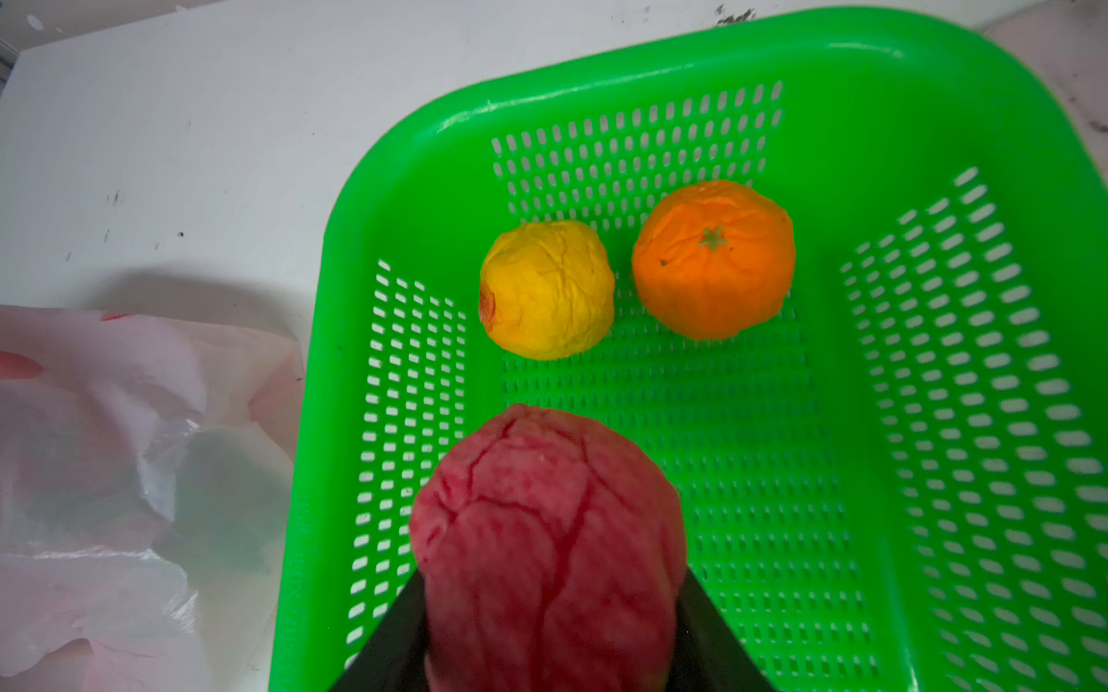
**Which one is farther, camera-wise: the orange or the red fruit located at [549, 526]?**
orange

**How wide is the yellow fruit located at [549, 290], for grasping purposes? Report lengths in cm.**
6.3

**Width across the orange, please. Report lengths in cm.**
6.8

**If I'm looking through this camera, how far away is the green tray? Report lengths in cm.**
16.0

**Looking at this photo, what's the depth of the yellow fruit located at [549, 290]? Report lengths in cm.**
17.1

